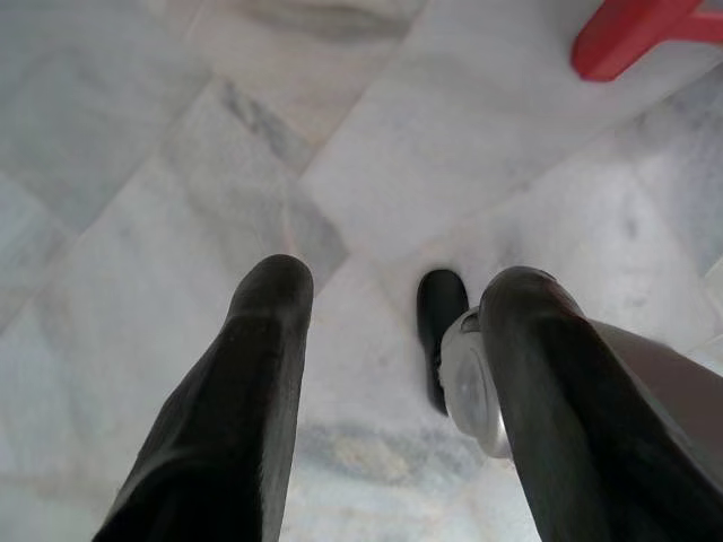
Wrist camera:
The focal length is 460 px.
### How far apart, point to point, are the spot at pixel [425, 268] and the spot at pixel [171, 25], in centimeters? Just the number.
52.7

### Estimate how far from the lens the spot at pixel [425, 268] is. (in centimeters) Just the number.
64.1

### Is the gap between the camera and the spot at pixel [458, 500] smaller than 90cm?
yep

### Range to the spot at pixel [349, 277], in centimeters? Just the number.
64.6

